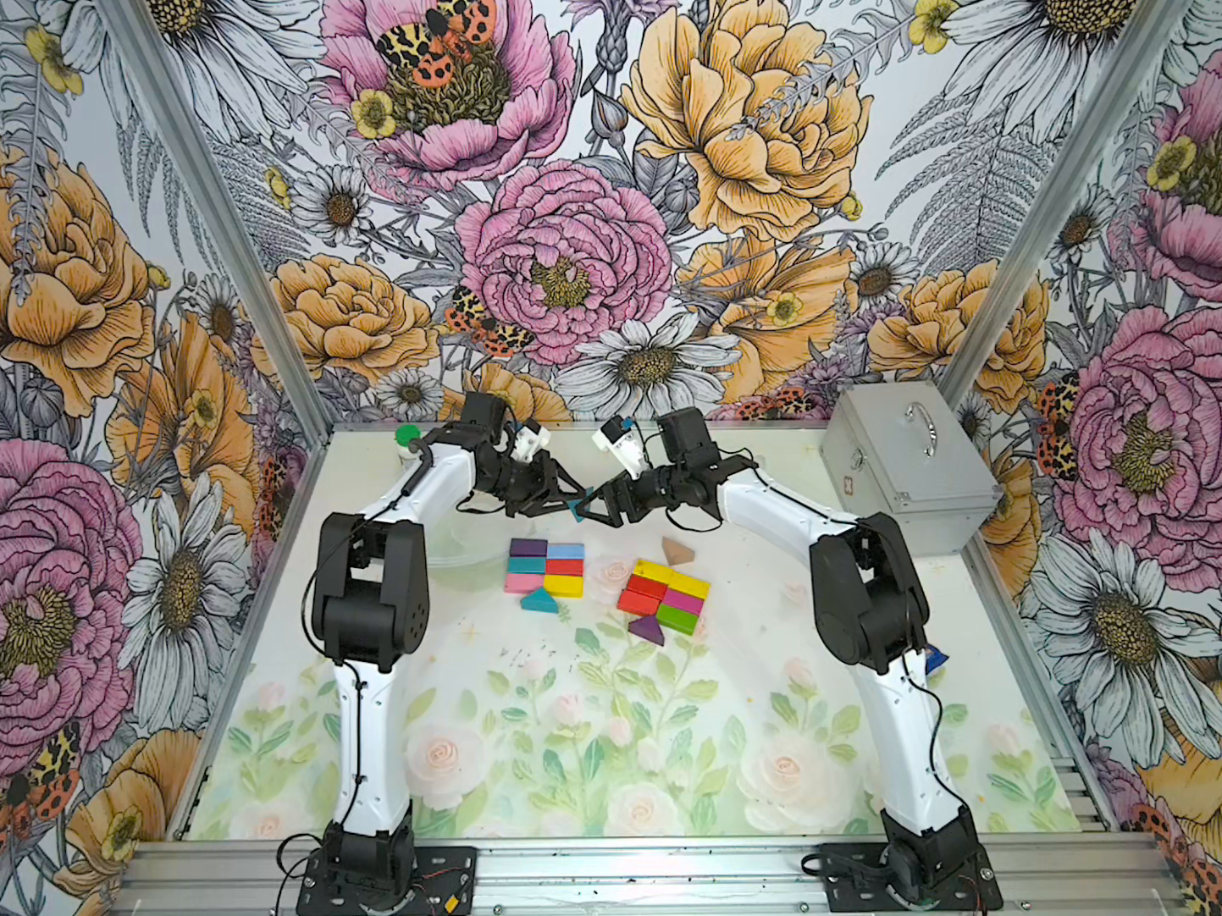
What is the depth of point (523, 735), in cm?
86.3
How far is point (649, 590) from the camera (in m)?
1.001
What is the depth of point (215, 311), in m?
0.947
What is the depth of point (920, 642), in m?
0.626
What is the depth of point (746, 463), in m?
0.801
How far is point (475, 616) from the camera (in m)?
0.987
